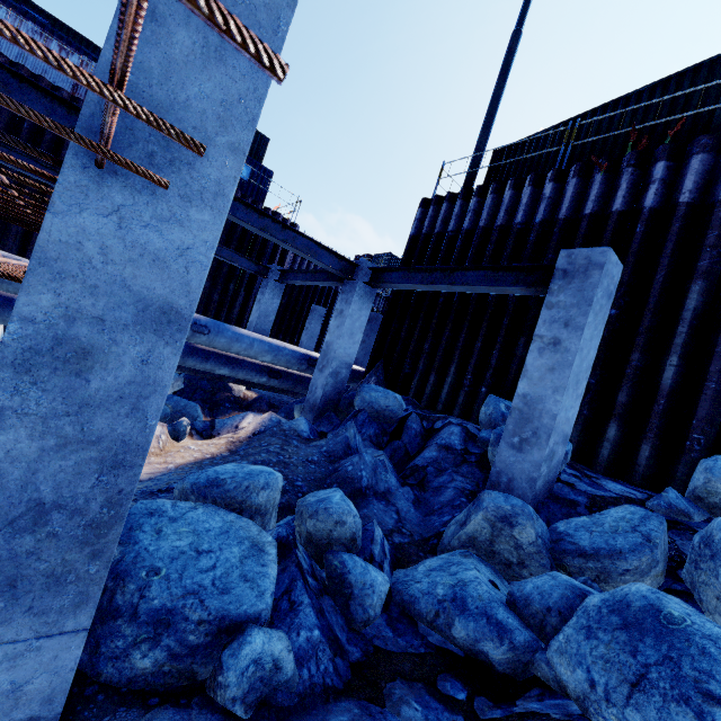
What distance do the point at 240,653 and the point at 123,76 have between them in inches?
93.7

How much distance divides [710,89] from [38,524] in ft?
38.9

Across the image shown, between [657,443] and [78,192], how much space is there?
293 inches

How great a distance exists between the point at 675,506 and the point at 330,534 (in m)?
4.33

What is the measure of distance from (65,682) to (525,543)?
139 inches

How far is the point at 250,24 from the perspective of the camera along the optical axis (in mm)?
1658

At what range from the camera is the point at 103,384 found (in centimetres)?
157

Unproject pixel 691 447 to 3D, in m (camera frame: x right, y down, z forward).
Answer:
(4.90, 1.29, 5.34)

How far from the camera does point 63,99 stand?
197 inches

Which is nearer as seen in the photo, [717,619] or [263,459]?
[717,619]

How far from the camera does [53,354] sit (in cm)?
145

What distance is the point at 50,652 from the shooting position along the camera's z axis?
163cm

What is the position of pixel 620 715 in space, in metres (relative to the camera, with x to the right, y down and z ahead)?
(1.27, 1.73, 1.76)

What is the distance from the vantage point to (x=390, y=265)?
110 feet

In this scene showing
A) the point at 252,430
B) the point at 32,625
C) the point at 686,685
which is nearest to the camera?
the point at 32,625

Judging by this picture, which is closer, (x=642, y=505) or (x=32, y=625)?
(x=32, y=625)

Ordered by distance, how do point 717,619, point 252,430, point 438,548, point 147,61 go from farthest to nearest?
1. point 252,430
2. point 438,548
3. point 717,619
4. point 147,61

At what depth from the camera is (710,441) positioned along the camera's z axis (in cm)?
529

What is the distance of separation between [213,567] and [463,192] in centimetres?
1051

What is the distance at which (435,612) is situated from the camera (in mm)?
2805

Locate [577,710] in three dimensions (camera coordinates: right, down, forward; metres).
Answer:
(1.21, 1.95, 2.01)

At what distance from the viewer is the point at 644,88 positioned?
8.34 m

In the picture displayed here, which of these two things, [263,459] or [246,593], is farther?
[263,459]
